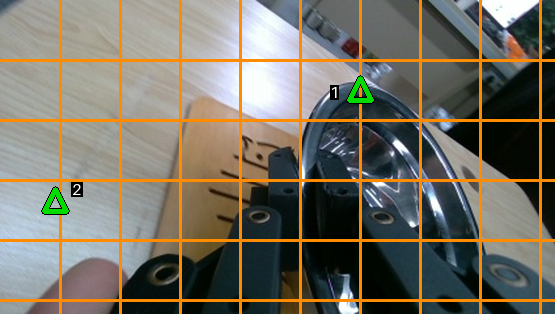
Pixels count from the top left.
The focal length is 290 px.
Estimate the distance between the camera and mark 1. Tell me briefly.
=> Roughly 17.0 centimetres.
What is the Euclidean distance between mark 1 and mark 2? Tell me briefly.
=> Just about 16.7 centimetres.
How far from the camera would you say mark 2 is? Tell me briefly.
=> 12.6 centimetres or so.
